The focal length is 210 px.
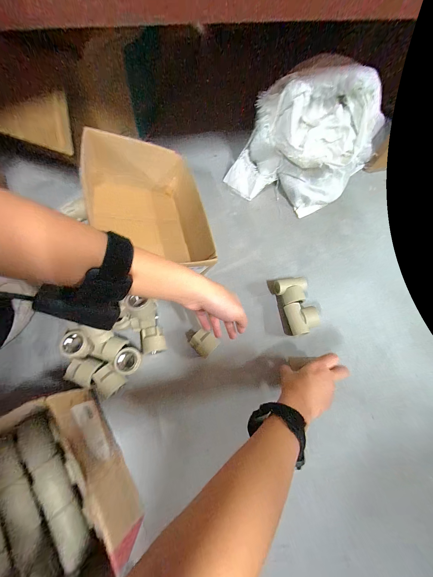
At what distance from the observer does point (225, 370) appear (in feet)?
1.359

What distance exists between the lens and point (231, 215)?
1.765 feet

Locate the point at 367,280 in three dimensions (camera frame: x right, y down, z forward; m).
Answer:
(0.343, -0.017, 0.474)

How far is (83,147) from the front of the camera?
0.391m

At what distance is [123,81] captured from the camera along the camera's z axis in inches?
14.72

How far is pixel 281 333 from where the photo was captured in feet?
1.443

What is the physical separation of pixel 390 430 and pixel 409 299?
0.883 feet

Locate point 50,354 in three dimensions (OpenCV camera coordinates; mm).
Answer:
(-312, 124, 391)

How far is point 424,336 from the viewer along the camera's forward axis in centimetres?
43.8

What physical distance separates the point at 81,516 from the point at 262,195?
2.277 ft

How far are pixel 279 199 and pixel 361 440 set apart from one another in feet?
1.805

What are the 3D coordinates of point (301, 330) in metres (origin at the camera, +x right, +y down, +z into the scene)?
(0.165, 0.082, 0.407)

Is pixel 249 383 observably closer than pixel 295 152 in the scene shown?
Yes

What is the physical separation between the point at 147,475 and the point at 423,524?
0.454 m

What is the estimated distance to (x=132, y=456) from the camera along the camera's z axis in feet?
1.151

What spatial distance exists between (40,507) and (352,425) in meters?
0.498

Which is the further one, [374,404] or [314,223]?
[314,223]

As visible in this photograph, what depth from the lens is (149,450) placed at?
356 millimetres

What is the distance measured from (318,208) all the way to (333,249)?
4.80 inches

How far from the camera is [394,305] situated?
17.96 inches
